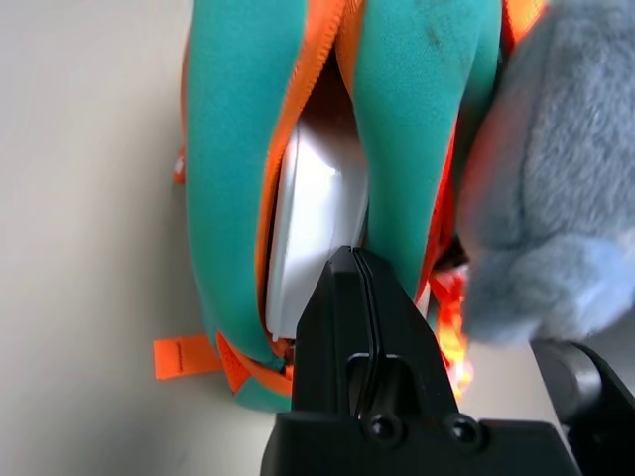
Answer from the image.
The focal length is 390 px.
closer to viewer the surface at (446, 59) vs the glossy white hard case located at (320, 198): the surface at (446, 59)
